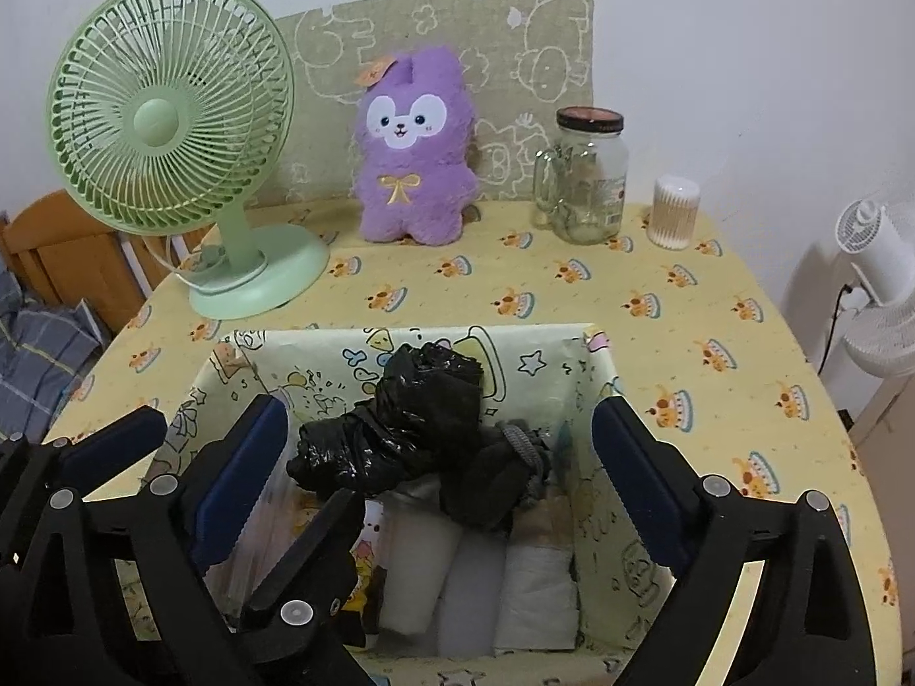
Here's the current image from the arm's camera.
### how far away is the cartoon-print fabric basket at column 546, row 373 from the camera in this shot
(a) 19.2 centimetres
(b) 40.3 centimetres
(a)

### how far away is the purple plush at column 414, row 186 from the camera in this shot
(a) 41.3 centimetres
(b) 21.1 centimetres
(a)

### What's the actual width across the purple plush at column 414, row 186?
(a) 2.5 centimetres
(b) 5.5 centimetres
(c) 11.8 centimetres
(c)

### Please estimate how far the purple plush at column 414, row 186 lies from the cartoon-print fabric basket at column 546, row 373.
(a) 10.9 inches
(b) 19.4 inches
(a)

